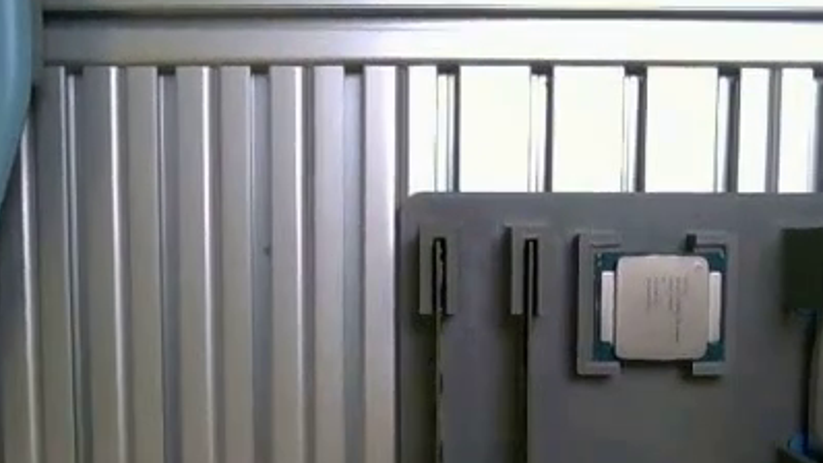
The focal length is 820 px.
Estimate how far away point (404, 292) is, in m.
0.350
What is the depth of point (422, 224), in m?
0.345
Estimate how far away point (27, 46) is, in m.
0.309
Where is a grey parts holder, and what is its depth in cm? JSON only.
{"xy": [619, 453], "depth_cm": 34.9}
